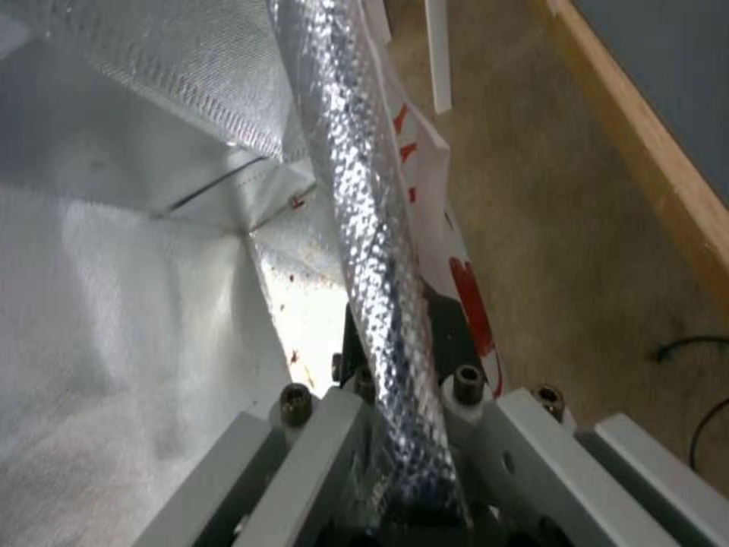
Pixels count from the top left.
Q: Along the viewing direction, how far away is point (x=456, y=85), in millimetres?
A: ~1155 mm
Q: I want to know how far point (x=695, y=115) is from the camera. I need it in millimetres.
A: ~201 mm
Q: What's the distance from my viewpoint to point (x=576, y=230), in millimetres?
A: ~897 mm
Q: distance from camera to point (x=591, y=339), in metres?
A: ~0.812 m
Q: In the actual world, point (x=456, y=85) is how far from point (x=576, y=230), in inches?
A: ~19.8 in
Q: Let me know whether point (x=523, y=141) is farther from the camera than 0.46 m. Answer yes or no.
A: Yes
